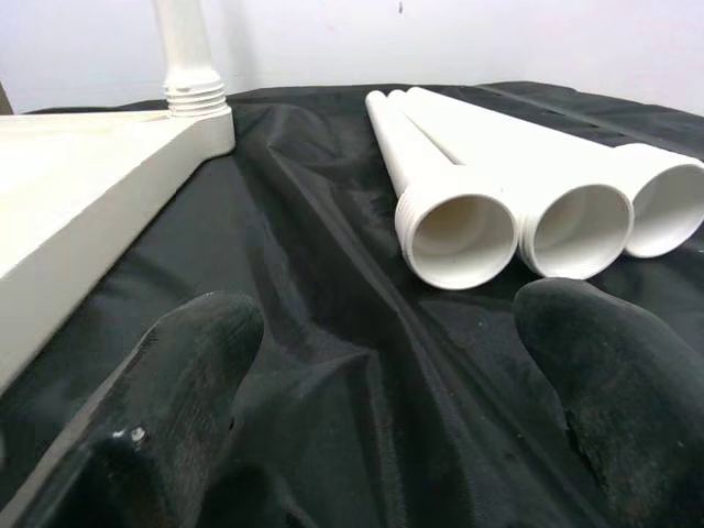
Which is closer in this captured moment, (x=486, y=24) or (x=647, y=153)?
(x=647, y=153)

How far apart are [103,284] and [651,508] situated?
0.701 feet

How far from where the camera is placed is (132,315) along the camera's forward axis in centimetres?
18.7

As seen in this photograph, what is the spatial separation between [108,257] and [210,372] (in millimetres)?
173

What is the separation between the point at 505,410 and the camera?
0.402ft

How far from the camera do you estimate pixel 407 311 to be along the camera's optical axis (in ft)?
0.547

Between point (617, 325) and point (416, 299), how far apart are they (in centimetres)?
11.0

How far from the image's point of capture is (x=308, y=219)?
24.4 centimetres

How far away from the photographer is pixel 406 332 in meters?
0.156

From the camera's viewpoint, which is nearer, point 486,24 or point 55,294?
point 55,294

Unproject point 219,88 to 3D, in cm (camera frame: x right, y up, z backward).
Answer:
(-11.7, 14.8, -39.4)

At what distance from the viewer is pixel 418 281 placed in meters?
0.192

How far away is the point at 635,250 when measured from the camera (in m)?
0.192

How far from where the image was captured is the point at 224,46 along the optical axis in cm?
55.7

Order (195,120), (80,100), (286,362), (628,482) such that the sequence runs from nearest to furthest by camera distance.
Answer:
(628,482)
(286,362)
(195,120)
(80,100)

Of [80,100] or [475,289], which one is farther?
[80,100]

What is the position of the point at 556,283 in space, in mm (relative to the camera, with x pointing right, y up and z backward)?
(42, -6, -91)

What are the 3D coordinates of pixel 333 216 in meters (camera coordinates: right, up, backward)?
(-0.010, 0.022, -0.249)

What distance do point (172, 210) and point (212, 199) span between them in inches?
1.07

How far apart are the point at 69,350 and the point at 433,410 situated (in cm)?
13.7

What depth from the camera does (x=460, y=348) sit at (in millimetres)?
150

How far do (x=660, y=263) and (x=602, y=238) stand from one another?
0.036 metres

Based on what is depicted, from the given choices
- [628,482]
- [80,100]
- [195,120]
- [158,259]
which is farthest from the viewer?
[80,100]
